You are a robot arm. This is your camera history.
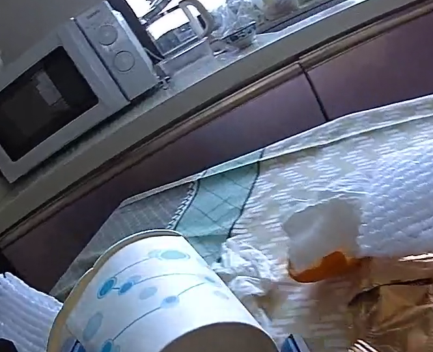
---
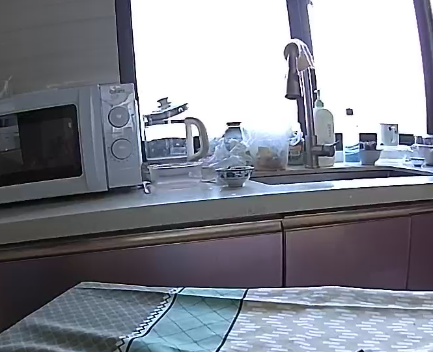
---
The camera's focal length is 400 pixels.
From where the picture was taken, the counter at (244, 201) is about 30.3 inches away.
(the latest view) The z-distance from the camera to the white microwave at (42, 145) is 33.6 inches.
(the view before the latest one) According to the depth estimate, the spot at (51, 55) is 32.8 inches from the camera.
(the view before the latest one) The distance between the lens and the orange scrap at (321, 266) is 9.0 inches.
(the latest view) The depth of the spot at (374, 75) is 65.1 inches.
